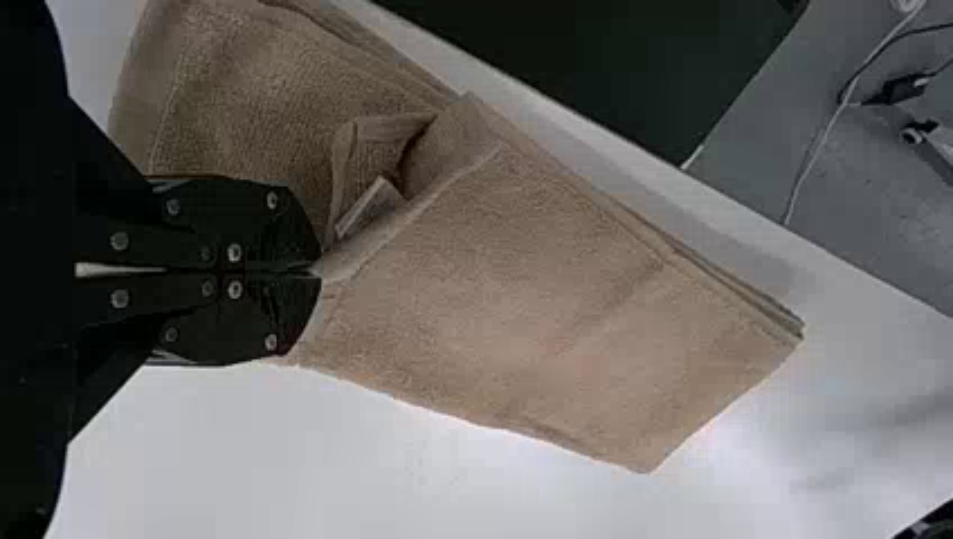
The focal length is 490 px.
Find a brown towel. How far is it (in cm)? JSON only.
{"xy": [524, 311], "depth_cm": 29.2}
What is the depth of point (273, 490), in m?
0.365
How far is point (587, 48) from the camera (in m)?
0.671
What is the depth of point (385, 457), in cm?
36.7
